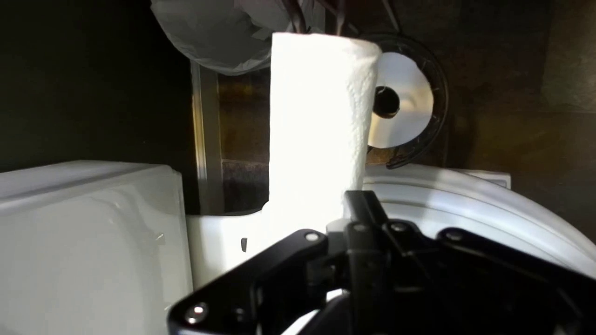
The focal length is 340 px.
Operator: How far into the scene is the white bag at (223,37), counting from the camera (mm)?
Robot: ~657 millimeters
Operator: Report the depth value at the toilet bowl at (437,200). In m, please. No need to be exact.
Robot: ~0.38 meters
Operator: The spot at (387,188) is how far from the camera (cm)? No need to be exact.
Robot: ~41 centimeters
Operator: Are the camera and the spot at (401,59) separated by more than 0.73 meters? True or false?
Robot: false
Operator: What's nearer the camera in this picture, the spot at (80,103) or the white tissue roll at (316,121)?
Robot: the white tissue roll at (316,121)
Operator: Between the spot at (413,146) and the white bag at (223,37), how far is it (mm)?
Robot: ~431 millimeters
